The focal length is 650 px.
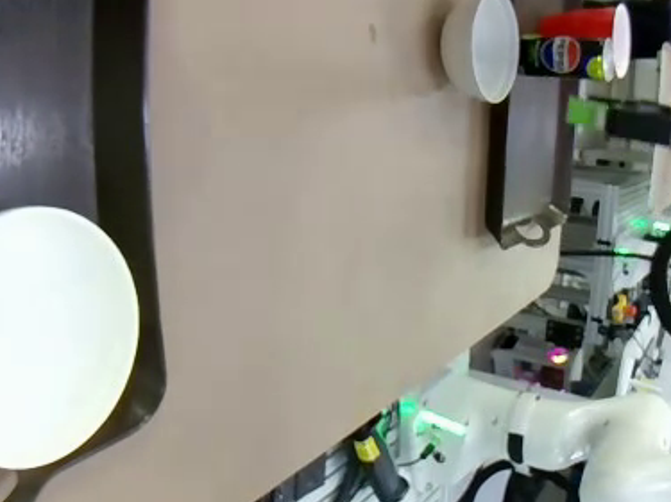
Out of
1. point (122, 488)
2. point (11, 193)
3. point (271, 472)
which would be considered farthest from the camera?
point (271, 472)

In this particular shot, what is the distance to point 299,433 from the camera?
62.7 cm

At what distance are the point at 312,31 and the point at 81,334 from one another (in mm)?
332

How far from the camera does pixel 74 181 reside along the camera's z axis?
345mm

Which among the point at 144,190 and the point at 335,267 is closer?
the point at 144,190

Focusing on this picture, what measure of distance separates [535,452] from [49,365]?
1244 millimetres

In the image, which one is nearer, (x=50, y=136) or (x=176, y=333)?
(x=50, y=136)

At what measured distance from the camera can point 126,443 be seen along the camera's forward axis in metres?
0.42

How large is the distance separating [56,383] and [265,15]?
309 millimetres

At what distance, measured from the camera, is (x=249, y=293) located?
527 mm

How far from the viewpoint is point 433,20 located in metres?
0.71

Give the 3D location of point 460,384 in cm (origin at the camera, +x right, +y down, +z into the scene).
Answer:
(29.4, 31.5, 148.6)

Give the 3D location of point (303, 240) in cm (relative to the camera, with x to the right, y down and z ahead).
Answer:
(-2.9, -1.0, 58.0)

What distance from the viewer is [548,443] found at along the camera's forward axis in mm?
1301

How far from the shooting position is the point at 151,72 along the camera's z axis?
1.262 ft

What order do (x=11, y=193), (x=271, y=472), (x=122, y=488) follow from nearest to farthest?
(x=11, y=193) < (x=122, y=488) < (x=271, y=472)

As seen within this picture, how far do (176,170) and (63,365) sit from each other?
0.556 feet

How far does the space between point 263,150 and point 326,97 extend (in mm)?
97

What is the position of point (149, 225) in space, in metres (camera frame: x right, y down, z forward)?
(-0.104, -0.015, 0.355)

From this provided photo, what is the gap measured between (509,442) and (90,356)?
1.22 meters

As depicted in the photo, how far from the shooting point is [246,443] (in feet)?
1.81

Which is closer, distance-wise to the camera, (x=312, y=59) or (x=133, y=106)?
(x=133, y=106)

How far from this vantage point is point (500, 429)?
1359mm
